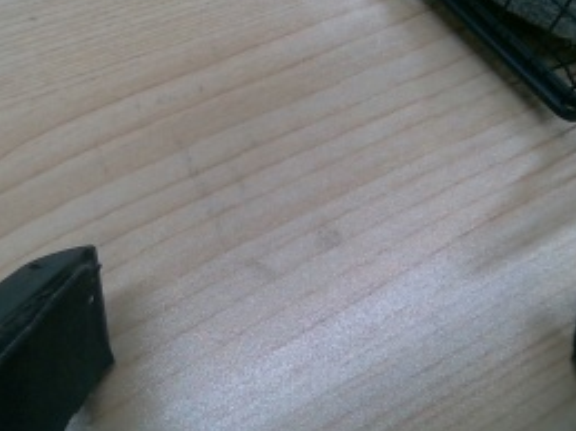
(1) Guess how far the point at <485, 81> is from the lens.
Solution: Seen from the camera, the point at <485, 81> lies at a depth of 0.131 metres.
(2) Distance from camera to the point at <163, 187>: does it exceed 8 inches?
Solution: No.
